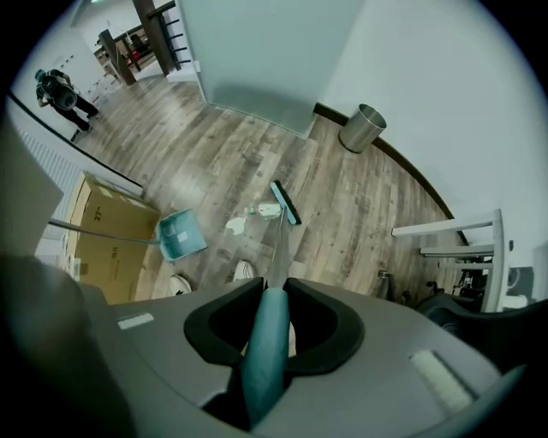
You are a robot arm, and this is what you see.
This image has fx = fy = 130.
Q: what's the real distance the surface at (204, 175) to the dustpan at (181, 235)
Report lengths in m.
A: Between the surface at (204, 175) and the dustpan at (181, 235), the distance is 0.372 meters.
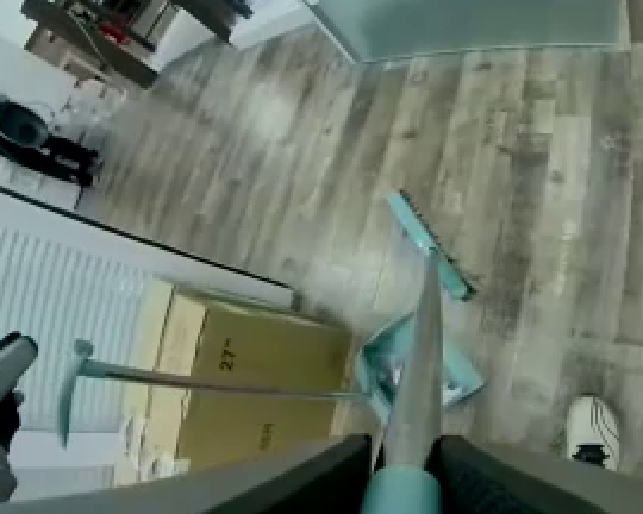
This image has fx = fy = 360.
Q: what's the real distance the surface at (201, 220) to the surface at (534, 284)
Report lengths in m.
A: Between the surface at (201, 220) and the surface at (534, 284), the distance is 1.413 meters.
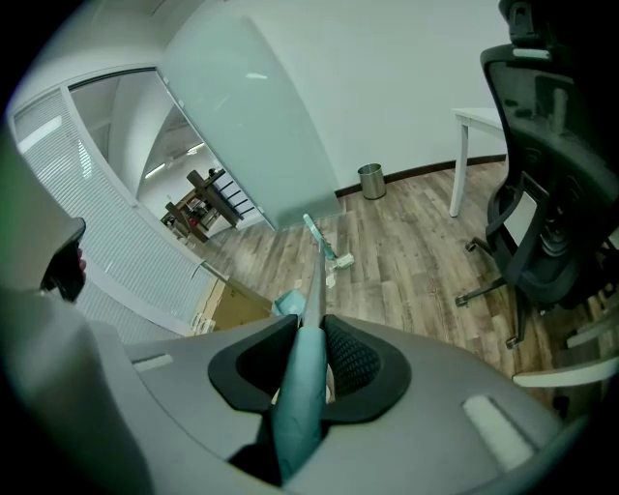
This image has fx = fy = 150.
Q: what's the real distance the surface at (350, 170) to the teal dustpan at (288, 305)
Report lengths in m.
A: Between the surface at (350, 170) and the teal dustpan at (288, 305), the distance is 1.417 meters.
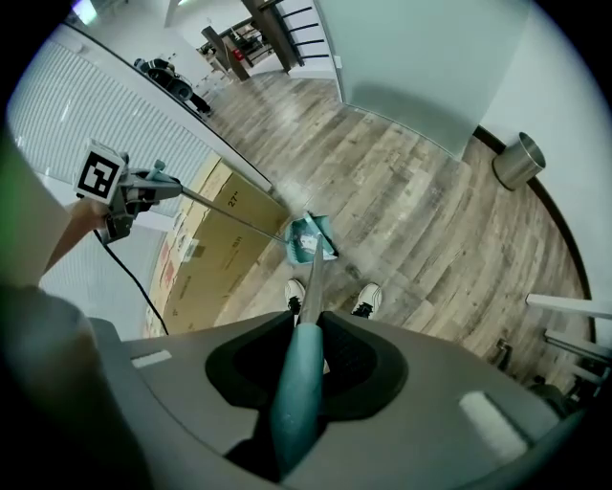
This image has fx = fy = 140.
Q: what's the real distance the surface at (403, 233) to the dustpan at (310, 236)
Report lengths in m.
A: Between the surface at (403, 233) and the dustpan at (310, 236), the distance is 0.466 meters.
